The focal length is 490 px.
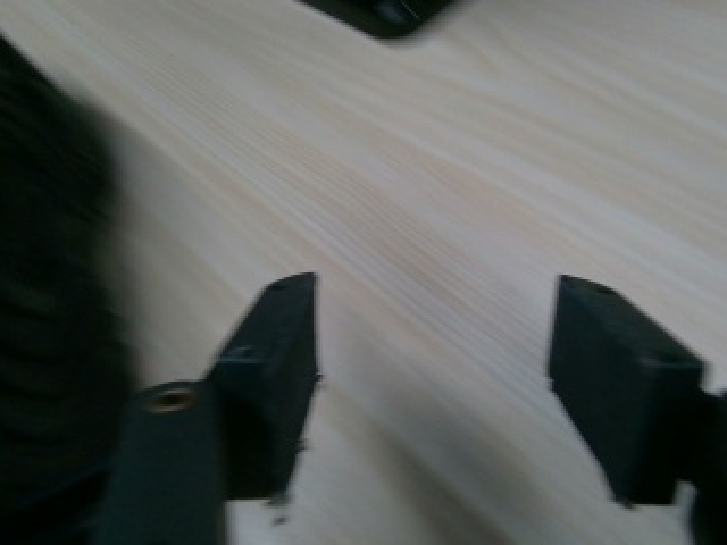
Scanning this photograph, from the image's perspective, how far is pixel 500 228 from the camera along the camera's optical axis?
0.161 meters

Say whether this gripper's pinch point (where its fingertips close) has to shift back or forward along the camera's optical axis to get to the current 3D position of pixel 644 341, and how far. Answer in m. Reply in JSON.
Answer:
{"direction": "back", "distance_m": 0.039}

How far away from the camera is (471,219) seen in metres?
0.164

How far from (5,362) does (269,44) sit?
0.167m

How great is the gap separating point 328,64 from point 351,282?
0.345ft

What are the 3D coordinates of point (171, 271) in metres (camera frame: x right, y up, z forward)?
(-0.064, 0.000, 0.168)

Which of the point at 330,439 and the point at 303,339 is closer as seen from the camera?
the point at 303,339

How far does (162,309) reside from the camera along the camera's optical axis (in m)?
0.161

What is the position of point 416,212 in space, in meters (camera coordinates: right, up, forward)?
(0.018, 0.020, 0.167)

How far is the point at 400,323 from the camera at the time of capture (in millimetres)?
149

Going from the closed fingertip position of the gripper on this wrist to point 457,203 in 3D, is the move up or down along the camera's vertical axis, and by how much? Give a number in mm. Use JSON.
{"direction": "up", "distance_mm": 32}

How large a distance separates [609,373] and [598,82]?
0.493 ft

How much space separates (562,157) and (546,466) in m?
0.105

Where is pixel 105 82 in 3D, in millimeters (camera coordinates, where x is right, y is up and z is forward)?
(-112, 83, 219)

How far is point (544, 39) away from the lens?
0.202 metres

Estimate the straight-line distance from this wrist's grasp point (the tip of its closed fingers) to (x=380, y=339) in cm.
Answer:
3.8

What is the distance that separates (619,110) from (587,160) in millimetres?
28

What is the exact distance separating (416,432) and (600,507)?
0.049 m

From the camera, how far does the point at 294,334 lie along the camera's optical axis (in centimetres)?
7.9

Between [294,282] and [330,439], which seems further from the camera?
[330,439]

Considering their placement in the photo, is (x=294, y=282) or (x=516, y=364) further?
(x=516, y=364)

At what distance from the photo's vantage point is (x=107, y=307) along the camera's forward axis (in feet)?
0.526

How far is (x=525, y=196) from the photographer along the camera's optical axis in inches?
6.51

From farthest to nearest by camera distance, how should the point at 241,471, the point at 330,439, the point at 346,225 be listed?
the point at 346,225 → the point at 330,439 → the point at 241,471

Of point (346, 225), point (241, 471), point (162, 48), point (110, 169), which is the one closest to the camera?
point (241, 471)

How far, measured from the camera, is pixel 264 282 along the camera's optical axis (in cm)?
16.1

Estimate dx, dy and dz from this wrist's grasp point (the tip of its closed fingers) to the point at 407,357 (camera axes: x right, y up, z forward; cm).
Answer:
(-0.1, -1.6, 3.2)
